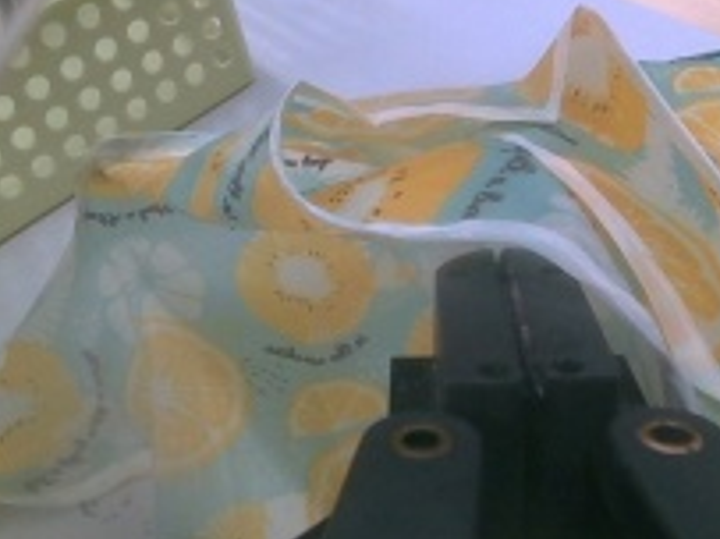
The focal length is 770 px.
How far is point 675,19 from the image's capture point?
0.34 m

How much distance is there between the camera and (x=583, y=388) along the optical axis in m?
0.08

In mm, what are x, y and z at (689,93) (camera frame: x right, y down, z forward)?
(131, -70, 295)

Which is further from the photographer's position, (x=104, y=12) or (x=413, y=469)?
(x=104, y=12)

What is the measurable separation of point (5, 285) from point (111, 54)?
101 mm

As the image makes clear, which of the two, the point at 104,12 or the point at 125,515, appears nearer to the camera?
the point at 125,515

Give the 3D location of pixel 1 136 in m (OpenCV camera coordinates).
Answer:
(-0.135, -0.051, 0.305)

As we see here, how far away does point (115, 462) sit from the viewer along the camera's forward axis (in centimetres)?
23.8

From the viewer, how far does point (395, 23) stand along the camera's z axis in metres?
0.38

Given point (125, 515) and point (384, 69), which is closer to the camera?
point (125, 515)

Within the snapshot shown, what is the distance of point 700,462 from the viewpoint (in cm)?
6.3

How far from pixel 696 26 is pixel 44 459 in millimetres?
309

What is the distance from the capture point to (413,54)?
360 millimetres

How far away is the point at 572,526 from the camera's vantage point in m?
0.08

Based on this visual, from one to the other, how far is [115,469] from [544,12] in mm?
272

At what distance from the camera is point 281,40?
1.278 feet

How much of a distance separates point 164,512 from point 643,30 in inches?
10.88
